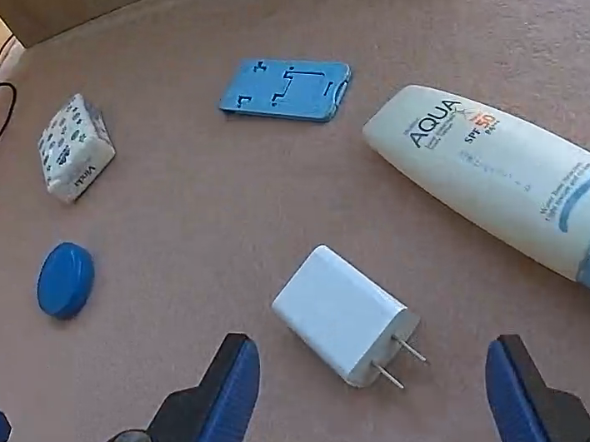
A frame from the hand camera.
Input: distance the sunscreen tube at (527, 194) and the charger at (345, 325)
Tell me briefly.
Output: About 3.2 inches.
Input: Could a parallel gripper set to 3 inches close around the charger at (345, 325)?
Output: yes
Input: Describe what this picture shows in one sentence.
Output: A gripper's dark and blue fingers reach over a brown surface holding a white two-pin charger, a pale sunscreen container, a flat blue rectangular piece, a round blue cap-like object and a small patterned white packet.
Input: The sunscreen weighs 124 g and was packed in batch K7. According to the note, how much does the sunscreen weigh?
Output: 124 g
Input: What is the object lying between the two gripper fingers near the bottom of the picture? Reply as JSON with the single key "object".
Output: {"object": "white plug-in charger"}
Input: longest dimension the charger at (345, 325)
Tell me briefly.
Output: 2.0 inches end to end.
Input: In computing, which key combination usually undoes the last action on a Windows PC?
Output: Ctrl+Z
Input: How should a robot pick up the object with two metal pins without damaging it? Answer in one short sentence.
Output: Grip it by the sides of its plastic body and avoid bending the pins.
